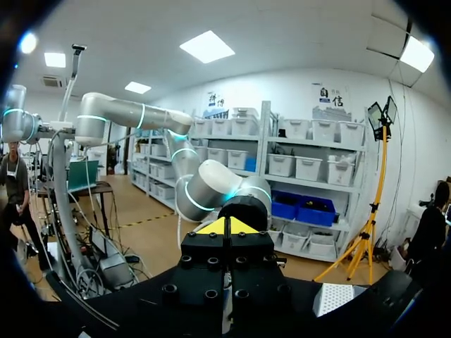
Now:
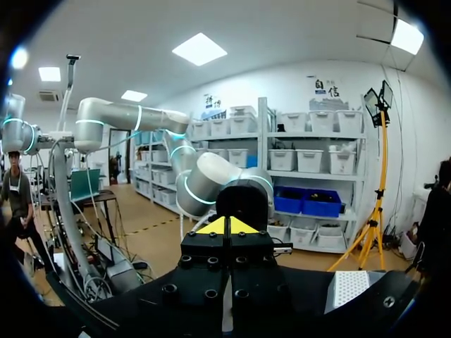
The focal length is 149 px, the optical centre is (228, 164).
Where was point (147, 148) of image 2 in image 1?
[147, 141]
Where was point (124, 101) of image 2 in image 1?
[127, 93]
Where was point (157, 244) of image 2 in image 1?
[150, 239]
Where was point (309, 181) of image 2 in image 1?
[306, 188]
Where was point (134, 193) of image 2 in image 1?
[130, 185]
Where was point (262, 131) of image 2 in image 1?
[263, 135]
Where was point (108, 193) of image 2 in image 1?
[105, 185]
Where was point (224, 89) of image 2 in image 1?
[228, 89]
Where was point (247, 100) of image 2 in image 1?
[250, 101]
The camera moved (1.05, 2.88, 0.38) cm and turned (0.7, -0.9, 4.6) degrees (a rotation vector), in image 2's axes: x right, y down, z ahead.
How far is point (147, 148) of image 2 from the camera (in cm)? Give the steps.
Match in image 1: (147, 141)
Lens distortion: too large to triangulate
Estimated depth ≈ 342.6 cm
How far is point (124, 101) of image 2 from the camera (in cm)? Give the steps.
Match in image 1: (127, 93)
Lens distortion: too large to triangulate
Estimated depth ≈ 326.4 cm
